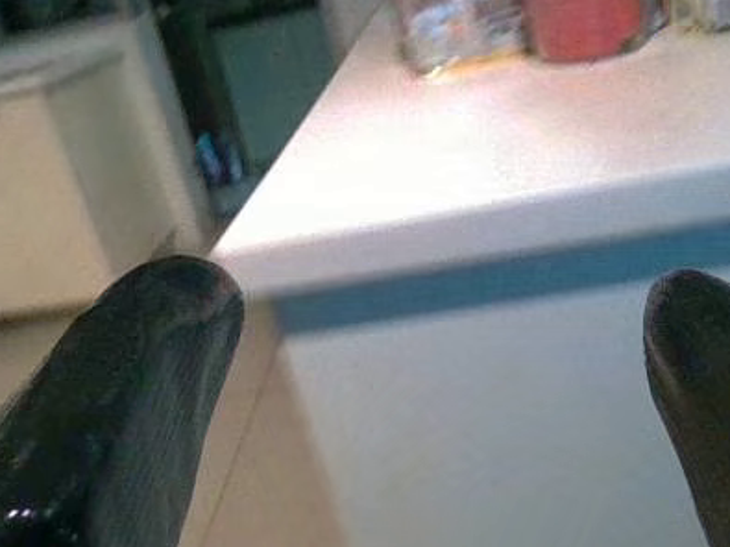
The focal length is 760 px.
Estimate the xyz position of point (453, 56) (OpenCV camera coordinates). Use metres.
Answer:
(0.098, -0.238, 0.815)

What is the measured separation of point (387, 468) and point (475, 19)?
0.490m

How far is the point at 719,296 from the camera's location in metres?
0.086

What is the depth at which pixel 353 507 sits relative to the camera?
57.3 cm

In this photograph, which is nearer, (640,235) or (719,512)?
(719,512)

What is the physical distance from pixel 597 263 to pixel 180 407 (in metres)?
0.408

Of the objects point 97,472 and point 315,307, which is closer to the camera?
point 97,472

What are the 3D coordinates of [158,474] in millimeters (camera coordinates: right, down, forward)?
(-21, 20, 77)

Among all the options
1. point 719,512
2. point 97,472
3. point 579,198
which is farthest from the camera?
point 579,198

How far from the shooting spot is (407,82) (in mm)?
810

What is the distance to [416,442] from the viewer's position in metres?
0.539

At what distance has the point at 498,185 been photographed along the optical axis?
1.504 ft

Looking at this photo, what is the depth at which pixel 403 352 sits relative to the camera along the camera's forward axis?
1.650 ft

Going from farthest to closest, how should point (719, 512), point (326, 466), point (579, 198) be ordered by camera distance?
point (326, 466)
point (579, 198)
point (719, 512)

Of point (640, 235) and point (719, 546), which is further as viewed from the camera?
point (640, 235)

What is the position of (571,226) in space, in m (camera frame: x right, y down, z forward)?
(0.121, -0.028, 0.438)

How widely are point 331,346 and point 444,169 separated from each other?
0.466ft

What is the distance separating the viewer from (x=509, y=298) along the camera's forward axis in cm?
47.6

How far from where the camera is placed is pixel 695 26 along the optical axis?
719 mm

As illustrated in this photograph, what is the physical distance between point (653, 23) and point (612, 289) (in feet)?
1.402

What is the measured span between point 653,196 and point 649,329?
1.142 feet

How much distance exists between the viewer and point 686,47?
26.83 inches
